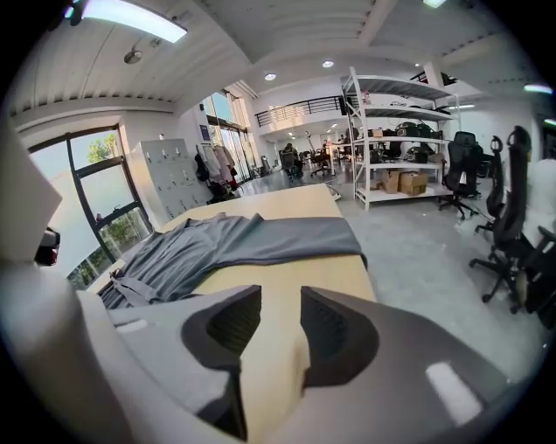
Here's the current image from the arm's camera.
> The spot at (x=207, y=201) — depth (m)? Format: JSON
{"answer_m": 2.97}
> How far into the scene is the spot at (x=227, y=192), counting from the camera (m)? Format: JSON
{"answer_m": 3.34}
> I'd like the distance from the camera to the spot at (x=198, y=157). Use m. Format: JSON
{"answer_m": 2.59}
